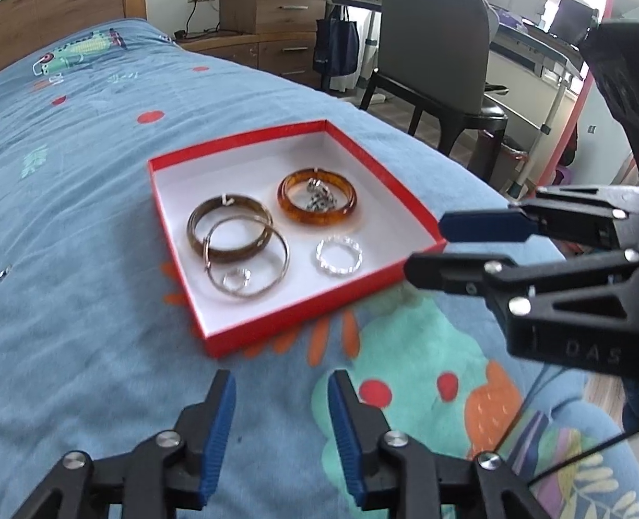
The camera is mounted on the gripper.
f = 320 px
[INFO] measured depth of pixel x=274, y=348 (centimetres): 20
[INFO] pixel x=112, y=453 z-depth (centimetres): 14
[INFO] pixel x=74, y=298 or pixel x=350, y=428 in front: pixel x=350, y=428
[INFO] depth of pixel x=54, y=294 (centimetres): 19
[INFO] true distance pixel x=274, y=348 to pixel x=112, y=453 (centimetres): 13
[INFO] camera depth of pixel x=299, y=172 (centimetres): 32
[INFO] camera depth of pixel x=268, y=212 (centimetres): 28
[INFO] Euclidean pixel x=268, y=212–pixel x=74, y=298 (centimetres): 18
